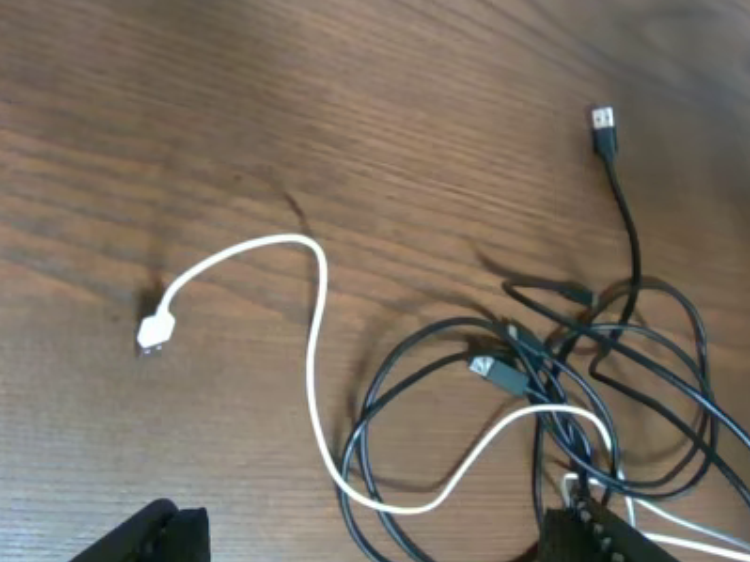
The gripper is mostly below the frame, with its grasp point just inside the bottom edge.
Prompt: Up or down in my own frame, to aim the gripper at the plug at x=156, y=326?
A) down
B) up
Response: A

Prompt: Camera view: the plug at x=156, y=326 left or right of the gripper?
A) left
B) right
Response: A

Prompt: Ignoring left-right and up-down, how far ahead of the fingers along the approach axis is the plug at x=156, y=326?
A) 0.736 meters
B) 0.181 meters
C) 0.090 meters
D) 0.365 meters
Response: B

